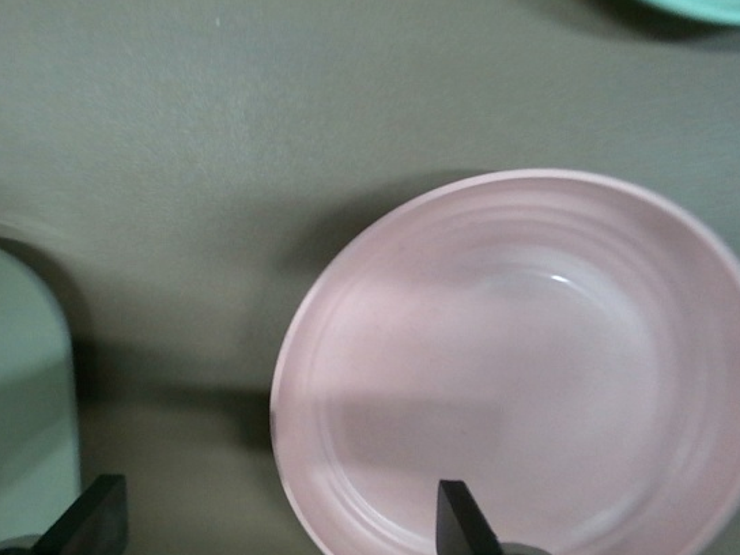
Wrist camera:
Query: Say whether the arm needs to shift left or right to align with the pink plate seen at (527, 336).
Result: Hmm, right.
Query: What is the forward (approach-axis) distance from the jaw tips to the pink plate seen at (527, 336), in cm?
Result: About 6.8 centimeters along the axis.
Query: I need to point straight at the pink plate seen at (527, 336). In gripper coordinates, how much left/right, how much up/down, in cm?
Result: It's 10.2 centimeters to the right and 4.5 centimeters up in the gripper's frame.
